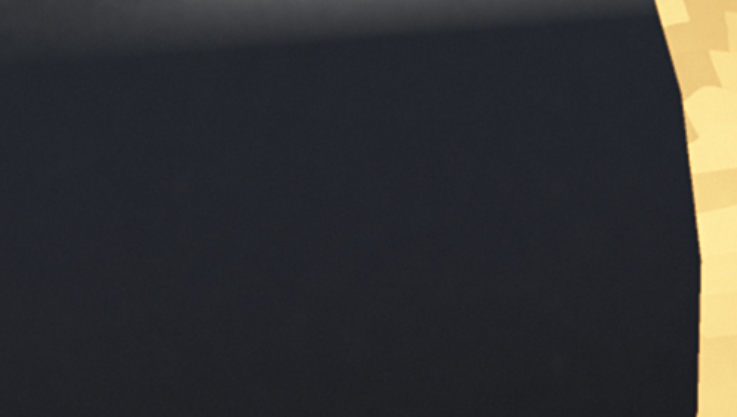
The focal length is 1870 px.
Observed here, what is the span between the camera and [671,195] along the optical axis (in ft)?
0.691

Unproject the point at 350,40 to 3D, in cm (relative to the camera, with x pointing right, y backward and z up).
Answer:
(-0.2, -21.3, 1.9)

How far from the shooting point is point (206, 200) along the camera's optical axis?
0.204 metres

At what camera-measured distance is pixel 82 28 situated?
0.693ft

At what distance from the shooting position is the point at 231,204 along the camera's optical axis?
20.5 cm

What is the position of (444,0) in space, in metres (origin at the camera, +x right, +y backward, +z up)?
(0.009, -0.217, 0.024)

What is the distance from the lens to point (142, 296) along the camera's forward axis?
202mm

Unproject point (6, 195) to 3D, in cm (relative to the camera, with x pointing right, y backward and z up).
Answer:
(-3.9, -20.2, 0.1)

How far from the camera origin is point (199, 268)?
0.203m

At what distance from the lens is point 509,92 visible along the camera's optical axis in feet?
0.691

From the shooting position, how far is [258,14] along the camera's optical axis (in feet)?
0.702

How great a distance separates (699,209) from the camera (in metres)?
1.008
